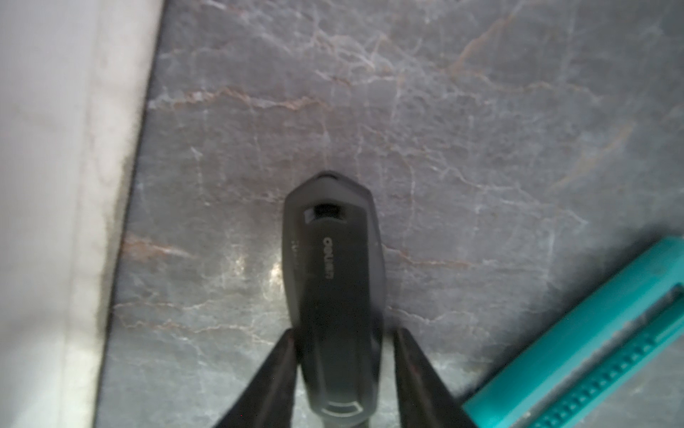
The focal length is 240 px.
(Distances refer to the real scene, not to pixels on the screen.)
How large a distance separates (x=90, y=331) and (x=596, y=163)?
195 millimetres

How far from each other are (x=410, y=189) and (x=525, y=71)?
45 millimetres

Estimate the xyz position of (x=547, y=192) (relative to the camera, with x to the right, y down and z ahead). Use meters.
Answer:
(0.066, -0.005, 0.078)

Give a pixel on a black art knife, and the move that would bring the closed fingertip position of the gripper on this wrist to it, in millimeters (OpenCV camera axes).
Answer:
(333,278), offset (-4, -31, -23)

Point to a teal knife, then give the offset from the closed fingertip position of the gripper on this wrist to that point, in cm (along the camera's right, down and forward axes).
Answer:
(592,341), offset (8.5, -0.8, -1.3)

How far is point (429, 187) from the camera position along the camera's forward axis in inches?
3.12

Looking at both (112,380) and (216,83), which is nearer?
(216,83)

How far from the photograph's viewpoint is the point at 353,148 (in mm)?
77

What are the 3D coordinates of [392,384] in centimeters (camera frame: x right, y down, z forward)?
(2.1, 6.9, 10.1)

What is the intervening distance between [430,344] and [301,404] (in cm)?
6.2

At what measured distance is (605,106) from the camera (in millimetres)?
71

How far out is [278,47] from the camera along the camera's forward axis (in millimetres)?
71

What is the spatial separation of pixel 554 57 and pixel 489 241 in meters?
0.05

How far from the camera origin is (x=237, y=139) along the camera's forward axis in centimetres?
7.8

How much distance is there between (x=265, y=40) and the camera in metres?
0.07

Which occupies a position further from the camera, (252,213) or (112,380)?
(112,380)

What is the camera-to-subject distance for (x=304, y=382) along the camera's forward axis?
0.286 ft

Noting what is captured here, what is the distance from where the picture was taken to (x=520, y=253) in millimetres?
83

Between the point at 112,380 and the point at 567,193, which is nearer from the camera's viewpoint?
the point at 567,193
